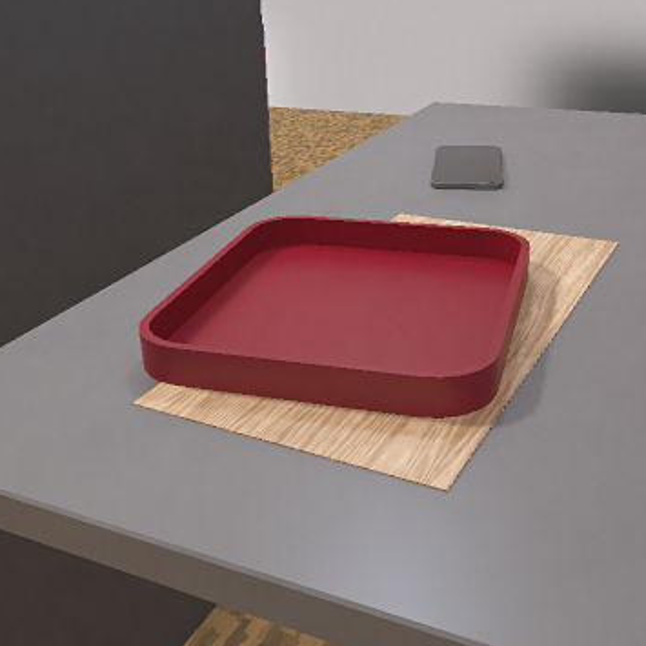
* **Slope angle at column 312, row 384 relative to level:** 90 degrees
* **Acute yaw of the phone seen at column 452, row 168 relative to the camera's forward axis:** 10 degrees
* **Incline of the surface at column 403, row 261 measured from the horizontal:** 1 degree
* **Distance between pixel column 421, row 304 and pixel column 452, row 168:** 367 millimetres
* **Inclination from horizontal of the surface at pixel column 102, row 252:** 90 degrees
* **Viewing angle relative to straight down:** 65 degrees
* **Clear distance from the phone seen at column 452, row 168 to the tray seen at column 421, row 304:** 195 millimetres
